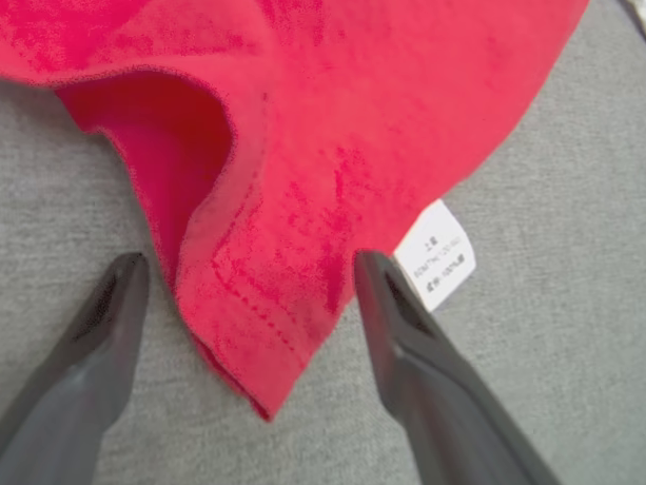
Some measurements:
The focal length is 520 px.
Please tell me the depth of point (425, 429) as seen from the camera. It's 7.6 centimeters away.
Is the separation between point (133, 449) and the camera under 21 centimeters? yes
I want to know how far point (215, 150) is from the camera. Close to 10.0 centimeters.
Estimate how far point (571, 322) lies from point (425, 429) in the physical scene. About 12.7 centimeters, straight-line.
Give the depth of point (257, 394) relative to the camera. About 10.7 centimeters.
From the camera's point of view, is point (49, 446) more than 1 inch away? yes
